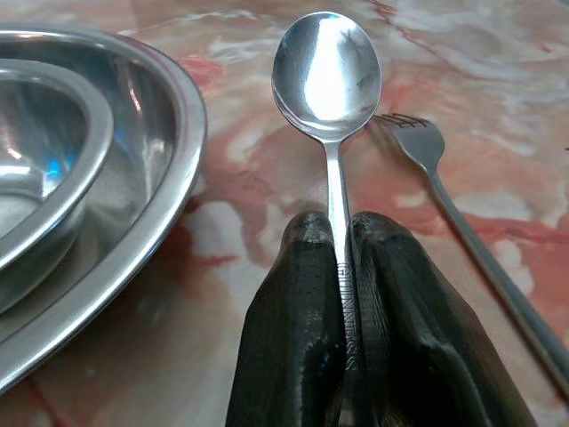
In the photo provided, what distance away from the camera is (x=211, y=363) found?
10.6 cm

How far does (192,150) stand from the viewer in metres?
0.103

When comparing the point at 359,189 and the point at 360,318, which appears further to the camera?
the point at 359,189

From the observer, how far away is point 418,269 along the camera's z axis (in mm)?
67

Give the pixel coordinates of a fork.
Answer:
(421, 142)

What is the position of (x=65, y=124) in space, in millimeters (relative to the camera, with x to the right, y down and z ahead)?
(-77, -30, 125)

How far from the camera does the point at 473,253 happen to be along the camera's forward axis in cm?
13.7

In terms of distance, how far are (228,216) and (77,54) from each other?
0.088 meters

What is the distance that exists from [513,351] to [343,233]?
0.066m

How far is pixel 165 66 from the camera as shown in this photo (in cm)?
13.1

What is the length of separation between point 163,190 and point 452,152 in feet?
0.499

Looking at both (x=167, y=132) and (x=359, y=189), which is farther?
(x=359, y=189)

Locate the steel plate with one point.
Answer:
[170, 151]

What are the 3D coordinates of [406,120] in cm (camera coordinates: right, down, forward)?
(6.7, -4.8, 19.7)

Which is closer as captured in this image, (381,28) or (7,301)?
(7,301)

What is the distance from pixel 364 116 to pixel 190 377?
10.8 centimetres

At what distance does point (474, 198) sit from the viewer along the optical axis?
6.34 inches

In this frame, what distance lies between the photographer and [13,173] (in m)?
0.136

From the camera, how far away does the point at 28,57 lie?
0.472ft
